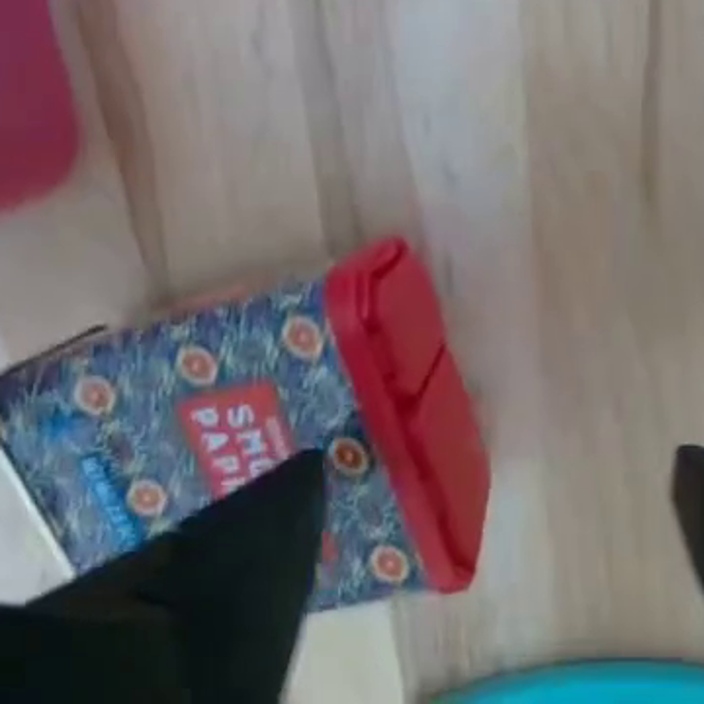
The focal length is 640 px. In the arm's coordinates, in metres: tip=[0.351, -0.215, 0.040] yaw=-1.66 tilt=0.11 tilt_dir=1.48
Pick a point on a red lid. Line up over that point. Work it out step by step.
Red lid: pixel (415, 421)
Spot straight below the gripper: (500, 374)
Offset right in the picture ≈ -0.014 m
Offset up in the picture ≈ 0.007 m (as if seen from straight overhead; perspective puts the point's pixel below the landing spot)
Picture right, in the arm's axes = (cos(yaw), sin(yaw)) = (cos(-1.66), sin(-1.66)) = (-0.089, -0.996)
Picture up, in the arm's axes = (-sin(yaw), cos(yaw)) = (0.996, -0.089)
Move = offset right · picture right + offset up · picture up = -0.014 · (-0.089, -0.996) + 0.007 · (0.996, -0.089) = (0.008, 0.013) m
New position = tip + move = (0.351, -0.215) + (0.008, 0.013) = (0.359, -0.202) m
Distance to move = √(0.008² + 0.013²) = 0.015 m
Lined up to begin with (within 0.02 m)? 0.015 < 0.02, so yes
